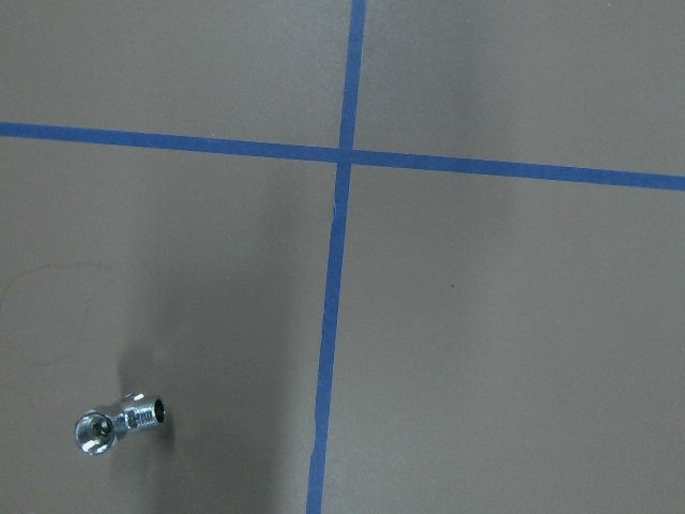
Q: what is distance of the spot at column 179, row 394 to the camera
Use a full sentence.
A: The camera is separated from the spot at column 179, row 394 by 0.338 metres.
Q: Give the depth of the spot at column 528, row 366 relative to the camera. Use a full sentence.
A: The z-distance from the camera to the spot at column 528, row 366 is 0.337 metres.
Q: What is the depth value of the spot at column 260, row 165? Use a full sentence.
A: Measured from the camera, the spot at column 260, row 165 is 0.345 metres away.
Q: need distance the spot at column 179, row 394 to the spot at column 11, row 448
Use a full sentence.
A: The straight-line distance between the spot at column 179, row 394 and the spot at column 11, row 448 is 0.122 metres.
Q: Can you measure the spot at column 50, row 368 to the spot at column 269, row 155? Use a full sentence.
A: A string stretched from the spot at column 50, row 368 to the spot at column 269, row 155 would measure 0.211 metres.
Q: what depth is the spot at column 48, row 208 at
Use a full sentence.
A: The camera is separated from the spot at column 48, row 208 by 0.346 metres.
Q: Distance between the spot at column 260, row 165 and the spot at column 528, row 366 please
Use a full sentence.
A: Measured in 3D, the distance from the spot at column 260, row 165 to the spot at column 528, row 366 is 0.231 metres.
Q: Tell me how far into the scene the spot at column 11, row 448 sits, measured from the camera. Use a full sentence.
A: The distance from the camera to the spot at column 11, row 448 is 0.338 metres.
